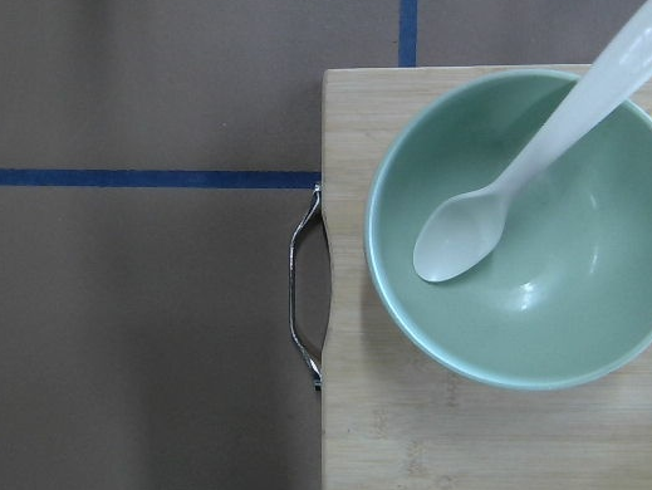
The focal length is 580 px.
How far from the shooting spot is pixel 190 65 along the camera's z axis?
0.340m

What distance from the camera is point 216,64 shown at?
1.113 feet

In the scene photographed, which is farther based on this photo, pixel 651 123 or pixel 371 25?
pixel 371 25

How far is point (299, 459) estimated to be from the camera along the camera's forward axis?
1.105 feet

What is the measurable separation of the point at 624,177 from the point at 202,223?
0.222 metres

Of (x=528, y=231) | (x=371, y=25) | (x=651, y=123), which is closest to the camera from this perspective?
(x=651, y=123)

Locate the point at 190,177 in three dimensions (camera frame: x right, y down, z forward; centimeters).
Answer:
(-8.0, -4.0, 34.0)

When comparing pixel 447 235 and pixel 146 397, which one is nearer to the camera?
pixel 447 235

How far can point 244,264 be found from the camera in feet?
1.111

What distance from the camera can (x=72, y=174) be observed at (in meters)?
0.342

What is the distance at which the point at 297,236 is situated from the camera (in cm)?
33.4

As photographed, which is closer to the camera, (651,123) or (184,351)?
(651,123)

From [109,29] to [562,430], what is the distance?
0.344 meters

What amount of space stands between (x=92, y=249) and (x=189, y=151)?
0.082 meters

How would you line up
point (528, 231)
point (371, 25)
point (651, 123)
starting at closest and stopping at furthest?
point (651, 123), point (528, 231), point (371, 25)

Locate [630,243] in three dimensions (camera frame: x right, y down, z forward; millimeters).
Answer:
(142, -1, 276)

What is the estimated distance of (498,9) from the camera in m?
0.334

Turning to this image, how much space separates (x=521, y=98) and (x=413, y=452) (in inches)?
7.59

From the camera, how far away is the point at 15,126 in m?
0.343

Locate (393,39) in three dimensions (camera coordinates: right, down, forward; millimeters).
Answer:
(39, -118, 336)

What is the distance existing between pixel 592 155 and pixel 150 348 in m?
0.260

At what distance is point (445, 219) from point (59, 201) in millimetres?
225

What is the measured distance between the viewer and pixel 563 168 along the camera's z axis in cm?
28.9
